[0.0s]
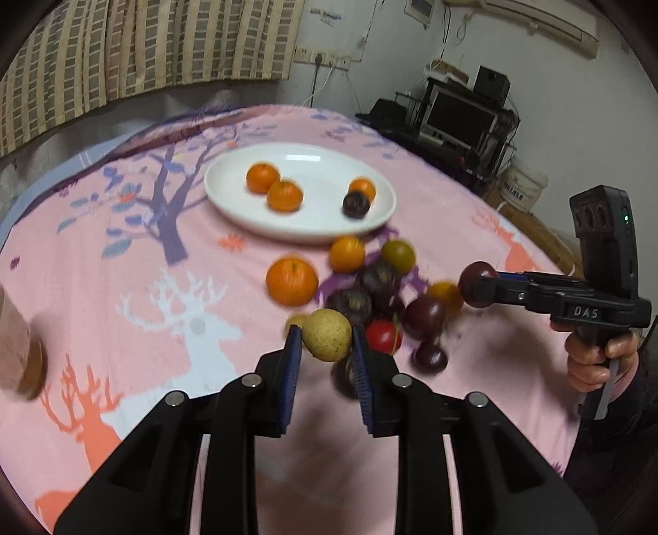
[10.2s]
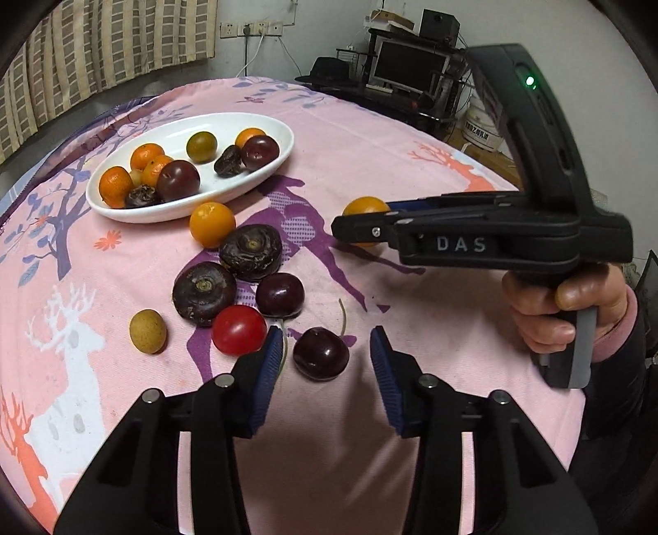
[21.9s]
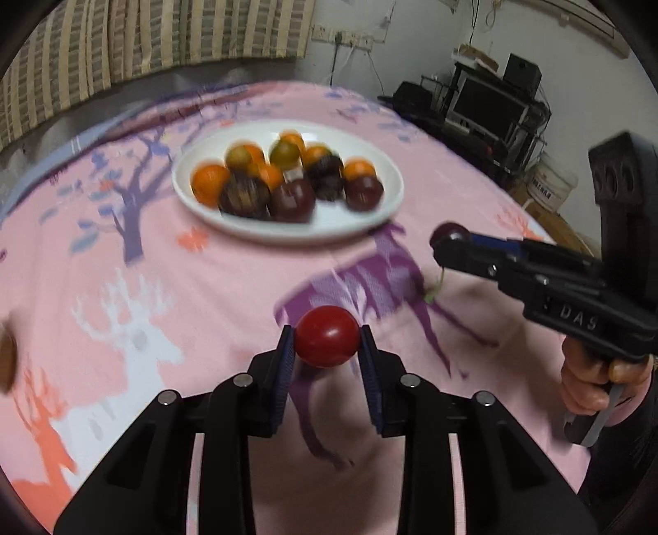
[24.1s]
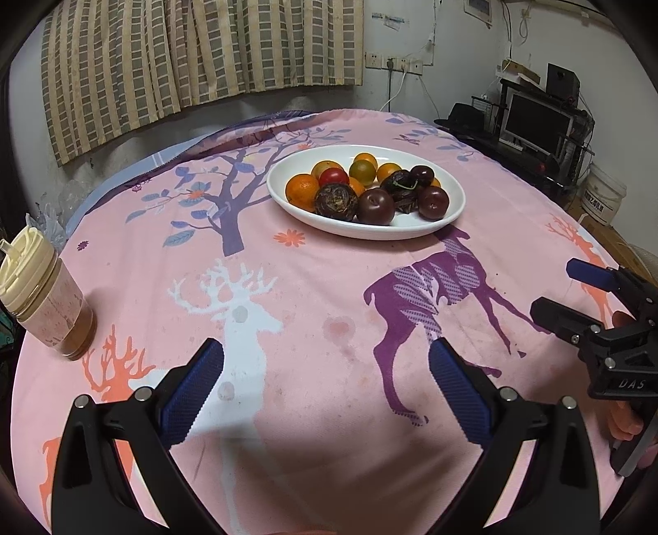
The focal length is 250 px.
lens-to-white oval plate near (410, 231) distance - 21.9 cm
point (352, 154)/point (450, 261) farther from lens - Point (352, 154)
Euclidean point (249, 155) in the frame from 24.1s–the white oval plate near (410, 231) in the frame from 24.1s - 36.3 cm
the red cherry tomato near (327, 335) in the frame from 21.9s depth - 10.6 cm
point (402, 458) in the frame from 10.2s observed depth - 10.6 cm
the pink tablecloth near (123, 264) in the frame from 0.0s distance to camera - 20.0 cm
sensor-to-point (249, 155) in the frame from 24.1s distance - 43.6 cm
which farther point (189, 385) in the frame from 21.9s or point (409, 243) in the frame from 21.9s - Point (409, 243) in the frame from 21.9s
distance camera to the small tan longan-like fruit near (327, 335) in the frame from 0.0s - 11.5 cm
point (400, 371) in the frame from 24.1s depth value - 16.2 cm
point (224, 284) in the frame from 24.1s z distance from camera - 21.9 cm
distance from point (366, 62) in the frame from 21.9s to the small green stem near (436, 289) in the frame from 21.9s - 131.8 cm
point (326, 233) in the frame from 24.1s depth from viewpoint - 26.6 cm
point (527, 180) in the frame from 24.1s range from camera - 78.4 cm
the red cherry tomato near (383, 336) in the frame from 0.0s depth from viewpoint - 18.4 cm
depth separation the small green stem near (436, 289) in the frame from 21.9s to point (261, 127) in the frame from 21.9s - 10.5 cm
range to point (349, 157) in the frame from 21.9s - 33.0 cm
